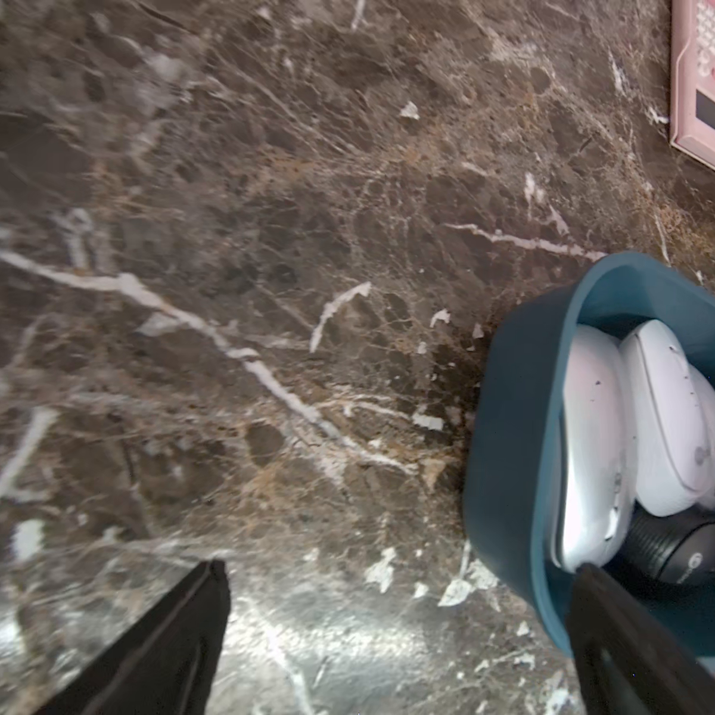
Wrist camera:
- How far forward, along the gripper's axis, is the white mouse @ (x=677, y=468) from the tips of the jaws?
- about 9.4 centimetres
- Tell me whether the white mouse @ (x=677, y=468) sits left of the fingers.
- nope
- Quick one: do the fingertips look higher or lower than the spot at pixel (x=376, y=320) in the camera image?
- lower
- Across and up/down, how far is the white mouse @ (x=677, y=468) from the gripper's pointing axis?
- right: 14.2 centimetres / down: 5.0 centimetres
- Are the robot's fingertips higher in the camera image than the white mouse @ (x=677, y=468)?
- nope
